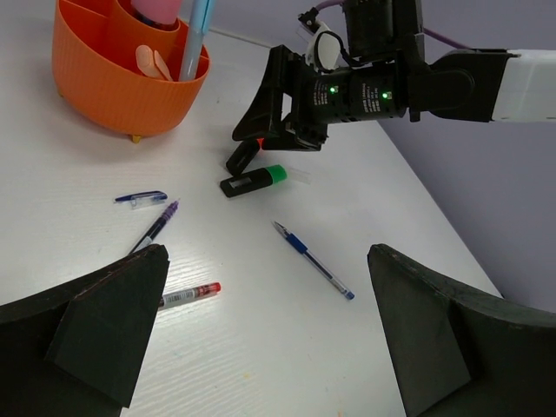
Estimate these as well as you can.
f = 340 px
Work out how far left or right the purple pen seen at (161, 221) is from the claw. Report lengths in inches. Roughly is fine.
left 4
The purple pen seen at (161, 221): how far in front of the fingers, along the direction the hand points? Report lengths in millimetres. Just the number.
122
